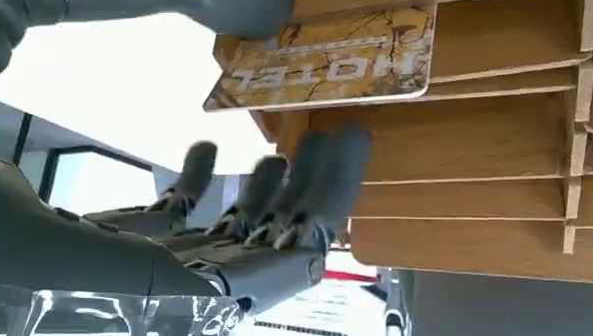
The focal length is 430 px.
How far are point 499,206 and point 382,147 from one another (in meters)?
0.053

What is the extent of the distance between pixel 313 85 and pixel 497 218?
4.59 inches

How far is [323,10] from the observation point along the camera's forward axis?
0.120 metres

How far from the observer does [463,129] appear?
0.565 feet

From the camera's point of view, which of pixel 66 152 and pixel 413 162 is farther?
pixel 66 152

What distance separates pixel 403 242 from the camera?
0.219 m

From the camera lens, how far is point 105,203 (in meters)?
3.378

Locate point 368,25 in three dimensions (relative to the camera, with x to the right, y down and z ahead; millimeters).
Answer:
(19, -38, 113)

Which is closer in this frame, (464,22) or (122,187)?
(464,22)

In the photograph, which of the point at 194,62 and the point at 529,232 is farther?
the point at 194,62

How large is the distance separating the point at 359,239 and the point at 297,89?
0.141 metres

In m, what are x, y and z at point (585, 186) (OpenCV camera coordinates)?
(0.111, 0.007, 0.169)

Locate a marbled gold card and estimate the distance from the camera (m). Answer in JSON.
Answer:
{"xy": [329, 58], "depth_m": 0.108}

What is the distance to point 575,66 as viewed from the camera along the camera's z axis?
12.0 centimetres

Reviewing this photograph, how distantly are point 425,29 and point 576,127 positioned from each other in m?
0.065

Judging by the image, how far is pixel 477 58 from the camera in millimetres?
127

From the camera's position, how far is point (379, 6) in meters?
0.114

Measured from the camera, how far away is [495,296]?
28.2cm
